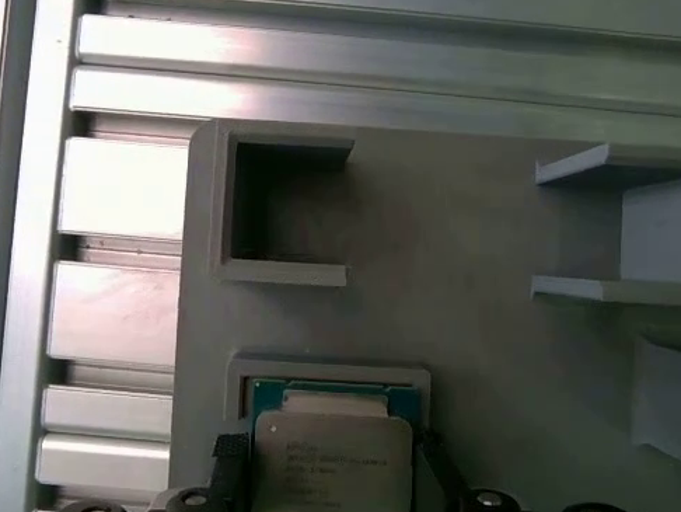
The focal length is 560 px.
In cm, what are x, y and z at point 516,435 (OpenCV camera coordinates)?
(5.4, 5.5, 17.6)

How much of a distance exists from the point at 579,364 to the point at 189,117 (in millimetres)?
145

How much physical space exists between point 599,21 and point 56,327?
201 millimetres

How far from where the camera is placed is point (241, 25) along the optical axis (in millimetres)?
177

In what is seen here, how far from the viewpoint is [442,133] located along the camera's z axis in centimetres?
17.4

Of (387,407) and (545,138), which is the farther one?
(545,138)

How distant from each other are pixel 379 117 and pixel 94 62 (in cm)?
9.5

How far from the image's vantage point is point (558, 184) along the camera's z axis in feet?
0.568

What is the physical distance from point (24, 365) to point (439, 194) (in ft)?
0.466

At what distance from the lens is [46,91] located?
170mm

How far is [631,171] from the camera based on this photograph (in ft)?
0.488

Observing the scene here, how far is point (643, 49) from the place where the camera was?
0.186m

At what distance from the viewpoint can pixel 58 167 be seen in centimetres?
17.1

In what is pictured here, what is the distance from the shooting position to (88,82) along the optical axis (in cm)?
17.2

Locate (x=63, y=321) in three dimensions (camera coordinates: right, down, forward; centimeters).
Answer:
(-8.9, 2.1, 17.2)
